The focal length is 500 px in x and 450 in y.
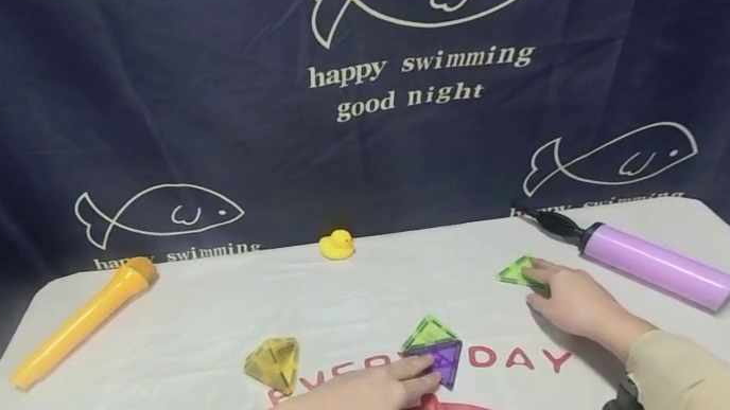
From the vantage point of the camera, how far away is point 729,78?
63.9cm

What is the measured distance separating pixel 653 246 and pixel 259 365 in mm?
500

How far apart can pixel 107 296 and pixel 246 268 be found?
0.19 meters

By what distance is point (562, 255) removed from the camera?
684 mm

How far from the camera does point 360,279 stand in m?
0.69

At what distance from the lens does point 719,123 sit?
68.1cm

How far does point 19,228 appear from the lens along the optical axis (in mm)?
664

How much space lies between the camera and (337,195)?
0.70 meters

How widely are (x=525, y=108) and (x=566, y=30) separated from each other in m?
0.11

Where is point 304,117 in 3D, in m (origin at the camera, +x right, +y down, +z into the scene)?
(-0.074, -0.117, 0.606)

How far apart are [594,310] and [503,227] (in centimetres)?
22.9

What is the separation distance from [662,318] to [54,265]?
80.8cm

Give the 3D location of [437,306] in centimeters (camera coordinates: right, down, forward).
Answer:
(9.0, 14.3, 63.1)

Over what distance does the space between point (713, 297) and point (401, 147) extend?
0.41 meters

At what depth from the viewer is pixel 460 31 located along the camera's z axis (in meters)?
0.57

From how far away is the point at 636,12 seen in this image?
570mm

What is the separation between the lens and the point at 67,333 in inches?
24.00

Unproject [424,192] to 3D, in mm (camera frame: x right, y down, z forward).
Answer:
(84, -19, 722)
